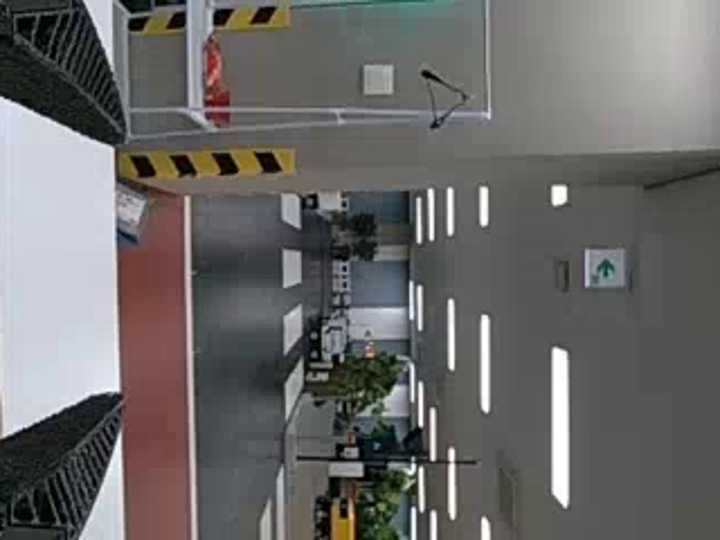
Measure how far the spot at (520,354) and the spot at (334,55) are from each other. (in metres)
3.93 metres

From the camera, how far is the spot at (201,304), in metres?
3.29 metres

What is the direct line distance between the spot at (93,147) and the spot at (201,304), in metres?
2.94 metres

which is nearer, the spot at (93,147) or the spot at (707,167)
The spot at (93,147)

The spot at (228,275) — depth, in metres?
3.92 metres

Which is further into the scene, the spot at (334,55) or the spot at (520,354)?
The spot at (520,354)

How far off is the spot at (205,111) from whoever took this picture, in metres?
1.86 metres

